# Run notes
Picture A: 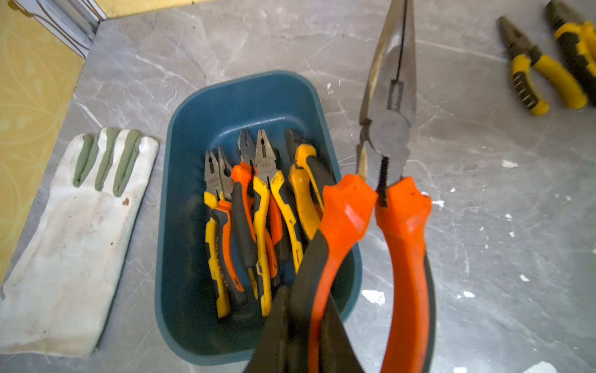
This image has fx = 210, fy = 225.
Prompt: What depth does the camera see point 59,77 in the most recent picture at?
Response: 39.5 centimeters

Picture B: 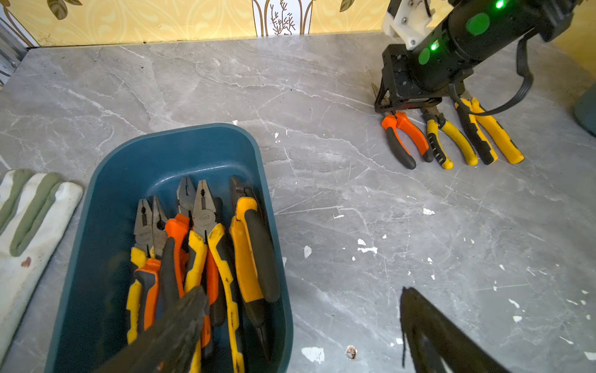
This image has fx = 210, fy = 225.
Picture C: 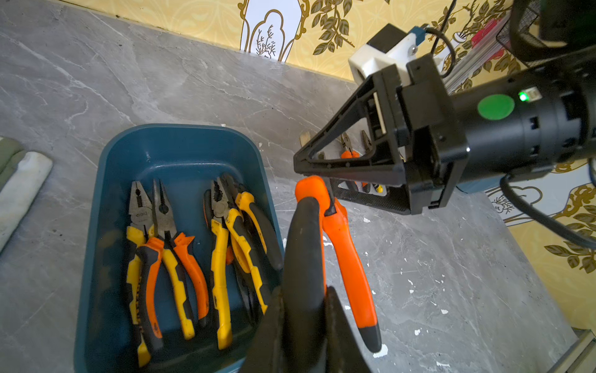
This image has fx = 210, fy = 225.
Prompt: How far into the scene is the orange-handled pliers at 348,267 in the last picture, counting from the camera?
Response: 15.6 centimeters

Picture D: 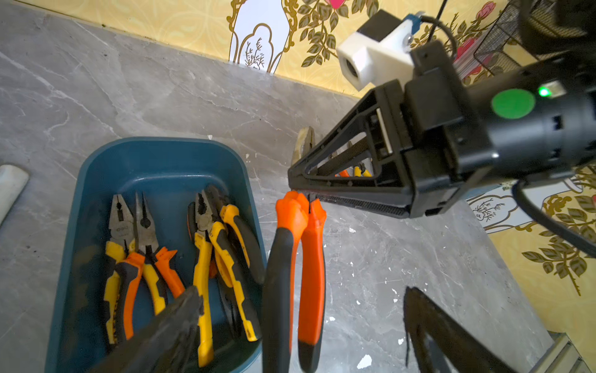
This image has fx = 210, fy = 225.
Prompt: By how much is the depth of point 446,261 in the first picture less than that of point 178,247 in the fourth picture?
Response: 5.0 centimeters

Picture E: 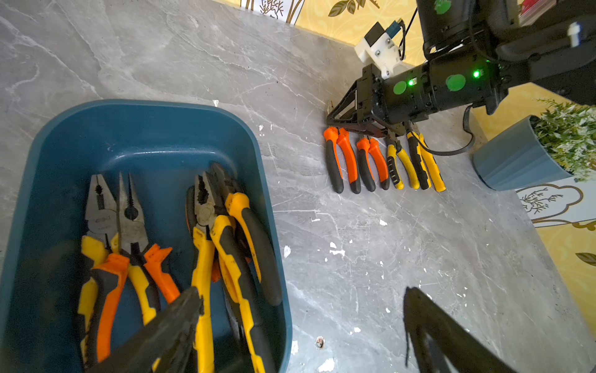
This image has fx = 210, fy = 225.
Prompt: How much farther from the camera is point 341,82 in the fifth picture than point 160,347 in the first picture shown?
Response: 22.1 centimeters

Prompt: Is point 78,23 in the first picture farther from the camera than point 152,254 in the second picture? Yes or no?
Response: yes

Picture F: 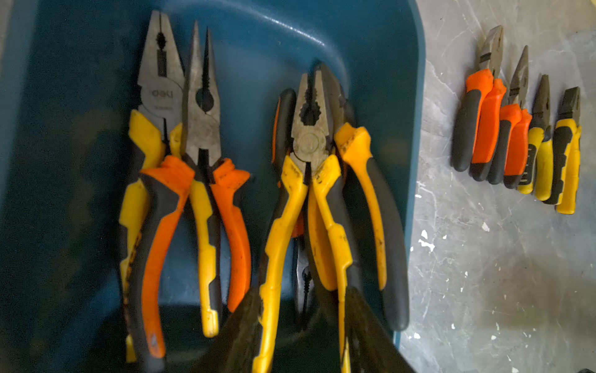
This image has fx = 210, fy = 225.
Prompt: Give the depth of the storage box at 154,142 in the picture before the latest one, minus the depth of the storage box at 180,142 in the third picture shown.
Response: -4.3 centimeters

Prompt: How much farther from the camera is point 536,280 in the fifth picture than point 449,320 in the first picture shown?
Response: 23.6 centimeters

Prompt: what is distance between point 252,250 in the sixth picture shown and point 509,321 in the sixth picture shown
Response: 34.4 centimeters

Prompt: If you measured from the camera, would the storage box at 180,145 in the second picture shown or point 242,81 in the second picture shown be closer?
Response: the storage box at 180,145 in the second picture shown

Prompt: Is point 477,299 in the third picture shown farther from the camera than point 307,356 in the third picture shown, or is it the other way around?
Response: point 477,299 in the third picture shown

